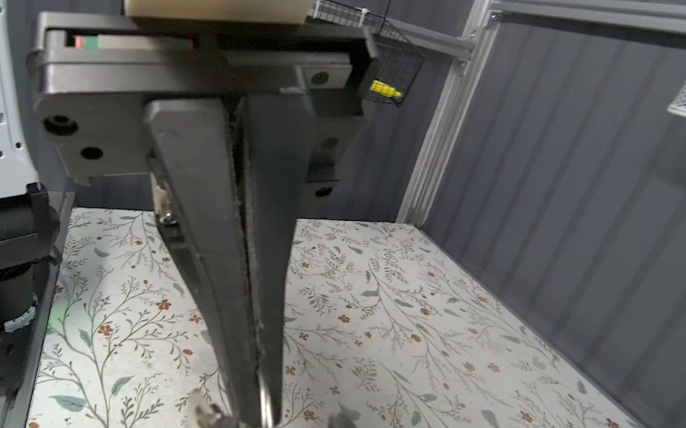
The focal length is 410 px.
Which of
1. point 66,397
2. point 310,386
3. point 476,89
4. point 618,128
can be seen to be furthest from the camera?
point 476,89

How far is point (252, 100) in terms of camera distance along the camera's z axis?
0.108 meters

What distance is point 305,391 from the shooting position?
0.460 metres

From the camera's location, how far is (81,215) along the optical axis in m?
0.611

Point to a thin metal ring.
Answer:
(267,417)

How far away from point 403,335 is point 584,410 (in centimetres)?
23.9

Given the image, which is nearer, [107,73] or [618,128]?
[107,73]

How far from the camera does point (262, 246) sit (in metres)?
0.105

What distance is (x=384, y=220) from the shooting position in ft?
3.355

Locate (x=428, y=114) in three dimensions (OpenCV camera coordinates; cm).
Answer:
(18.0, -21.0, 94.6)

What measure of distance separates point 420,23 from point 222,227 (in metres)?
0.829

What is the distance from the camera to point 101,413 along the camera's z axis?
1.166 ft

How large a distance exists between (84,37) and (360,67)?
8.4cm

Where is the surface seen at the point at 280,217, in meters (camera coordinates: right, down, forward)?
(-0.018, 0.001, 0.108)

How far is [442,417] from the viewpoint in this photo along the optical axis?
49.7cm

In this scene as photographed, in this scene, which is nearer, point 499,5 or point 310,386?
point 310,386

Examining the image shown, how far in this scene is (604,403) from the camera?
2.018 feet
